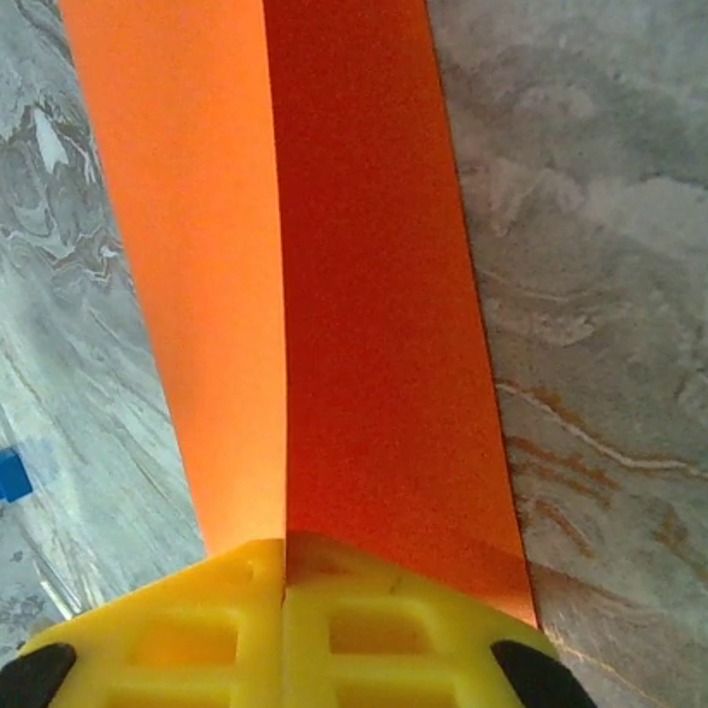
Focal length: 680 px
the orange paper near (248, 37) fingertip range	7.4 cm
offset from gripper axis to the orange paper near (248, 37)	left 0.5 cm, up 6.7 cm
